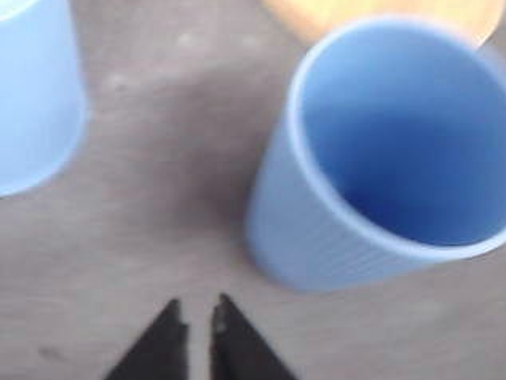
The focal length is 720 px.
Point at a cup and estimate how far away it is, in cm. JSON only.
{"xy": [407, 160], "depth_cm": 29.5}
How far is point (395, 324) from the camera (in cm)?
31.5
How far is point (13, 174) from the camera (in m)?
0.297
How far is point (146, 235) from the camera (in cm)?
31.3
